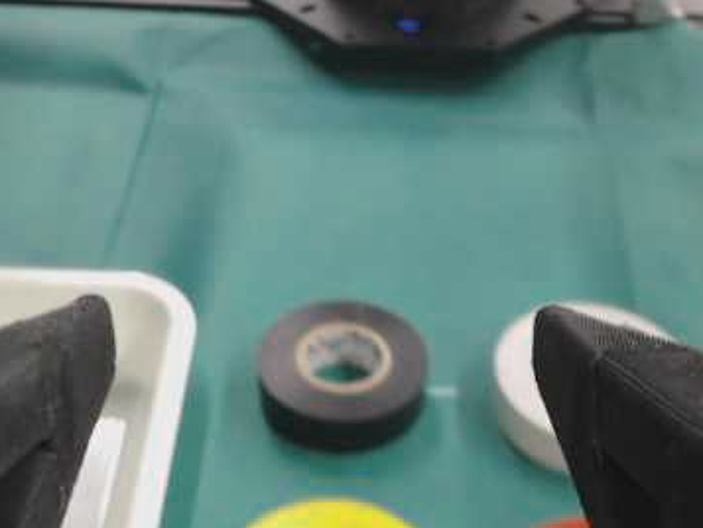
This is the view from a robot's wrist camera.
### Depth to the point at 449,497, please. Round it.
47 cm.

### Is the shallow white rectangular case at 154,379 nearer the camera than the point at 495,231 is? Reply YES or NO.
YES.

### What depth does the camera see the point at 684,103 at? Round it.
68 cm.

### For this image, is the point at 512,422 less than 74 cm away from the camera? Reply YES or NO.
YES.

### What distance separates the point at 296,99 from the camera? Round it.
68 cm.

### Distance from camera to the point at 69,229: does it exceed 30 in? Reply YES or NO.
NO.

